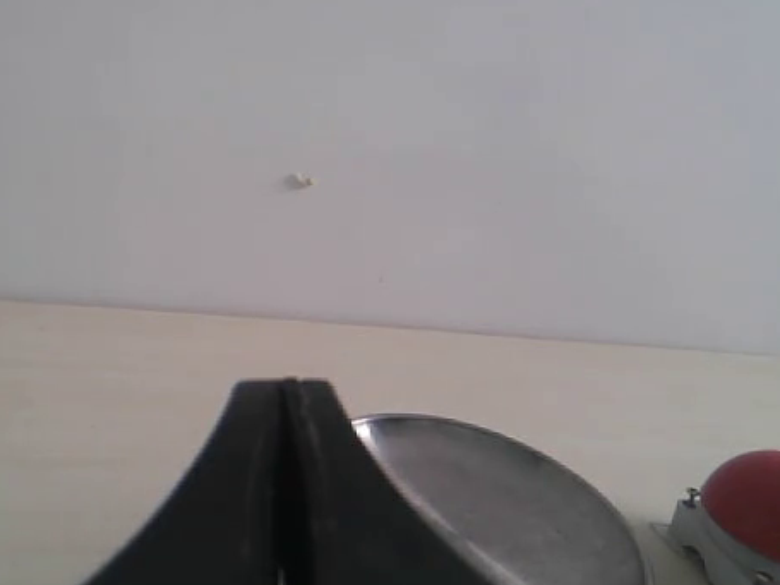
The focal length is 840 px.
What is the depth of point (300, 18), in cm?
63.6
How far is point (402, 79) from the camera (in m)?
0.666
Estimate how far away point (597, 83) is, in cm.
69.0
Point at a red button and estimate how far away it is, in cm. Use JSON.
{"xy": [768, 498], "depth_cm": 46.6}
